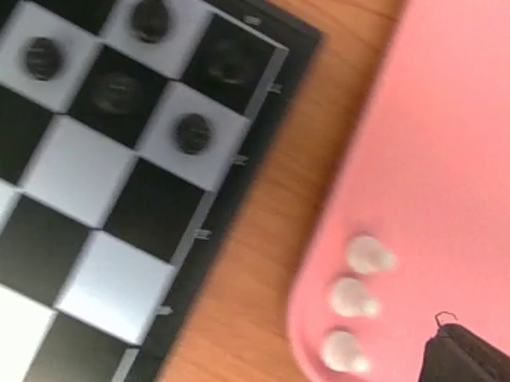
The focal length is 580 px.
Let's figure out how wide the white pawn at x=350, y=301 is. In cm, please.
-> 1.8cm.
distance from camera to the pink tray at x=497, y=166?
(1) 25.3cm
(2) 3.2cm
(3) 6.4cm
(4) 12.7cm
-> 1
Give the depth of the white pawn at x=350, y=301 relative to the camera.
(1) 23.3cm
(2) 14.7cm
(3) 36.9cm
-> 1
